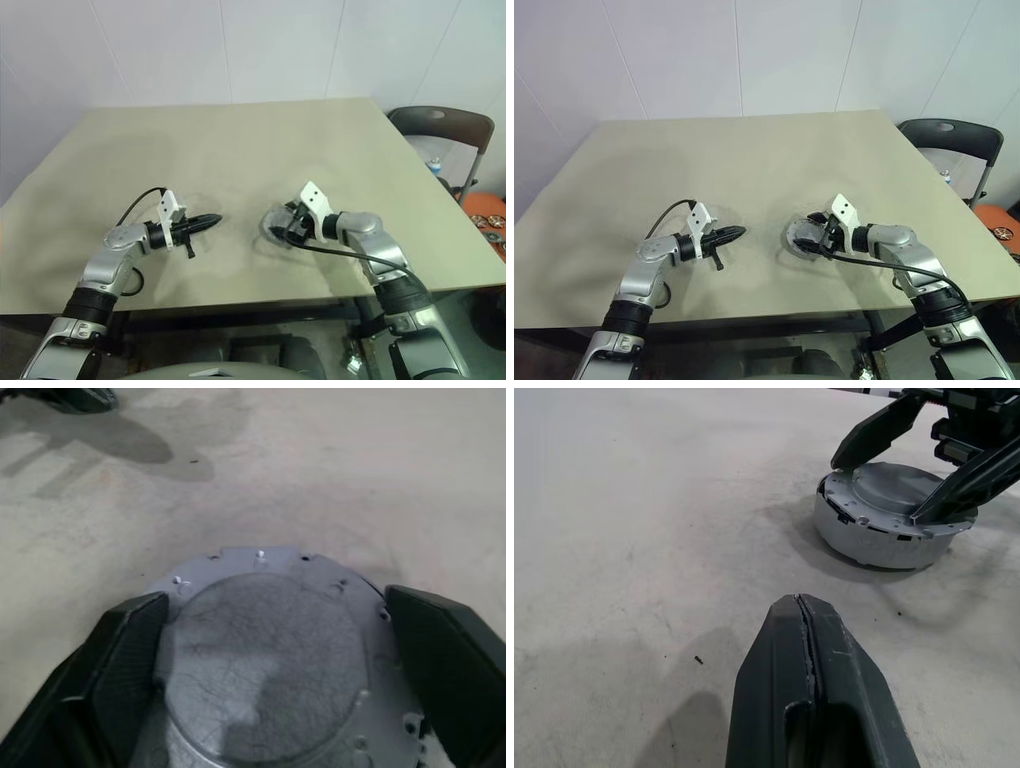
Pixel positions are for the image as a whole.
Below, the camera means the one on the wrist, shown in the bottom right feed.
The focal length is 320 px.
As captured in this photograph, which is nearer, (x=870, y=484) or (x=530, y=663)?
(x=530, y=663)

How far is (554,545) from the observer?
0.177 m

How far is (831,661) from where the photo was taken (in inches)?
2.52

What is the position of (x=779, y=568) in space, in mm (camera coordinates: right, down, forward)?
(7, -5, 176)

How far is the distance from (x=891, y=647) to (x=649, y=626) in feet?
0.351

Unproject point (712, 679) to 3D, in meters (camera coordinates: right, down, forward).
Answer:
(-0.021, 0.039, 0.120)

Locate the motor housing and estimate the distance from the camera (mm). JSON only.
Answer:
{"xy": [875, 541], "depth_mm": 167}

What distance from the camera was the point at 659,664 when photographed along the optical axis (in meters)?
0.124

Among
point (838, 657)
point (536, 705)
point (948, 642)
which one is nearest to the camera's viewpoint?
point (838, 657)

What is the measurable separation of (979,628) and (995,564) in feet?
0.207

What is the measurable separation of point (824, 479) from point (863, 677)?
0.166 metres

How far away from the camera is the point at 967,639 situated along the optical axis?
14.7 cm

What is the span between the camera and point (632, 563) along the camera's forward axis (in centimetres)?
17.0

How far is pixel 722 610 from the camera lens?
0.148 m

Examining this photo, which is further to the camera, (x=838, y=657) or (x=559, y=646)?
(x=559, y=646)

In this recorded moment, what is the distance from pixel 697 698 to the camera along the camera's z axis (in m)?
0.114

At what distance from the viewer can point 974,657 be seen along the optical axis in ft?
0.456

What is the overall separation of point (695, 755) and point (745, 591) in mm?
80
